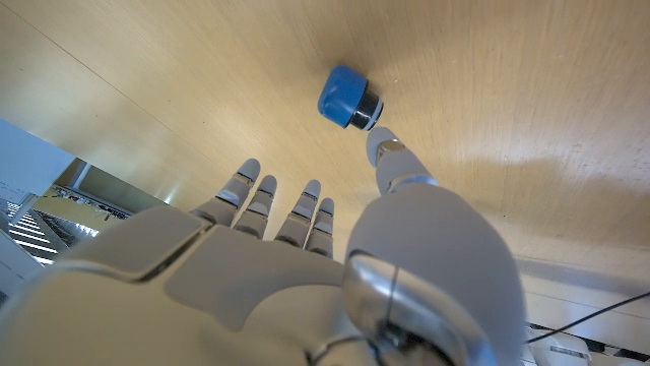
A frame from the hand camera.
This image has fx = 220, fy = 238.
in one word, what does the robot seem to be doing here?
grasping
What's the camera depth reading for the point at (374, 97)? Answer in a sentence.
The point at (374, 97) lies at roughly 19.3 centimeters from the camera.
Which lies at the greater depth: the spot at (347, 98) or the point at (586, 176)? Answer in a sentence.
From the camera's viewpoint, the farther of the spot at (347, 98) and the point at (586, 176) is the point at (586, 176).
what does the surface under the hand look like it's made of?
it looks like it's made of light wood or a wood-look laminate.
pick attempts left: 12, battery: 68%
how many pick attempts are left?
12 attempts
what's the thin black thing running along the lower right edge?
a cable
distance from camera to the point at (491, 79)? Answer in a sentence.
The image puts the point at (491, 79) at a depth of 17.1 centimeters.
